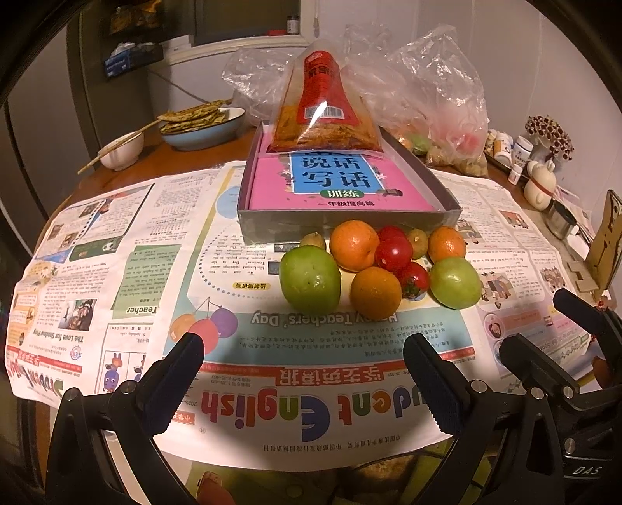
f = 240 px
From where the picture was taken, the newspaper-covered worktop at pixel (117, 272) is about 194 mm away.
Of the grey box at pixel (285, 225) and pixel (257, 424), the shallower in depth is pixel (257, 424).
In camera coordinates, pixel (300, 353) has a depth of 156 mm.
Out of pixel (285, 70) and pixel (209, 441), the one further from the camera is pixel (285, 70).
The distance between the lens and pixel (404, 396) is 134 mm.
The picture puts pixel (327, 127) at a depth of 314 mm.
As far as I can tell, pixel (306, 324) is 172 mm from the camera.
